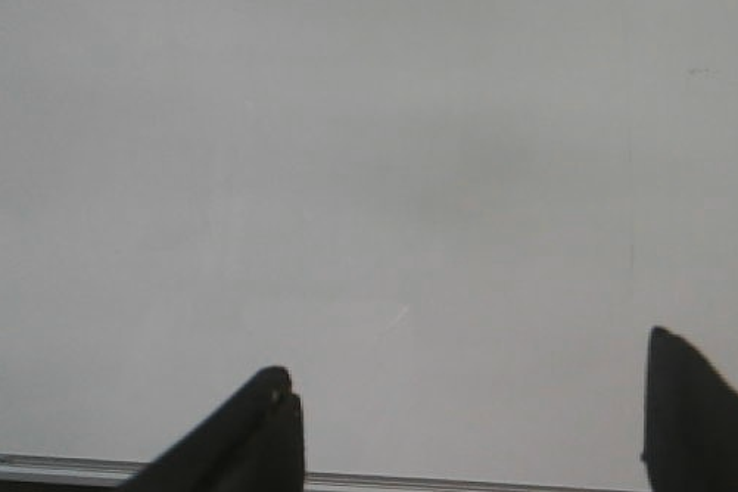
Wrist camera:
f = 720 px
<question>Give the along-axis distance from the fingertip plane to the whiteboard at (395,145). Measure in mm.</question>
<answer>~241 mm.</answer>
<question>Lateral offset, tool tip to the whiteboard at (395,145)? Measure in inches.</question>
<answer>1.4 in left.</answer>
